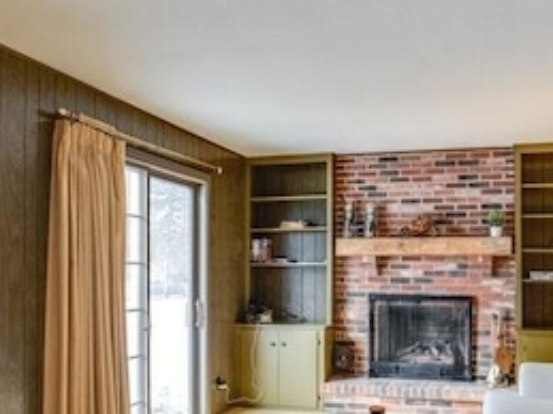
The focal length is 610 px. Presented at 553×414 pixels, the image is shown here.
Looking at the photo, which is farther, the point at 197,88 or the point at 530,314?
the point at 530,314

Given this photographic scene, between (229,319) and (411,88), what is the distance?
286 centimetres

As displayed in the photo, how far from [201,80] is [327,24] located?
1.08 m

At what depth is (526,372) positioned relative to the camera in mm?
3863

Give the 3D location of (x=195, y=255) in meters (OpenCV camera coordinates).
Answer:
(-0.67, 0.42, 5.19)

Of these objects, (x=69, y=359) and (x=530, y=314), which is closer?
(x=69, y=359)

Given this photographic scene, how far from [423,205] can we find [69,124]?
131 inches

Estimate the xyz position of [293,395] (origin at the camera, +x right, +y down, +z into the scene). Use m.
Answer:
(0.17, 1.76, 5.48)

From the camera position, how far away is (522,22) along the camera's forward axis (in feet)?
8.98

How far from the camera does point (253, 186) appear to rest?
245 inches

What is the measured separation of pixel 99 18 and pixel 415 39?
1442 mm

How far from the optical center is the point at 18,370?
3175 millimetres

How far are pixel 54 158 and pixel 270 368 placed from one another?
300 centimetres

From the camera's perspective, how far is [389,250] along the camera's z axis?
5496 millimetres

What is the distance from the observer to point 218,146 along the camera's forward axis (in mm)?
5574

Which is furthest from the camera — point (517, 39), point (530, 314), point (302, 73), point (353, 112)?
point (530, 314)

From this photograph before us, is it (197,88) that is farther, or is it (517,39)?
(197,88)

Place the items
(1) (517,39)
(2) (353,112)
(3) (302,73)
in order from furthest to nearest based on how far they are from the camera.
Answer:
1. (2) (353,112)
2. (3) (302,73)
3. (1) (517,39)

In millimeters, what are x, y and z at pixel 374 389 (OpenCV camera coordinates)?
(875, 1621, 5195)

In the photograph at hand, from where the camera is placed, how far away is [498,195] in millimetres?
5422

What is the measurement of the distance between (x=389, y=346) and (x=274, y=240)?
1.56 metres

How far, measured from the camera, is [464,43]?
300cm

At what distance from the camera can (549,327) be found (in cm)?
520
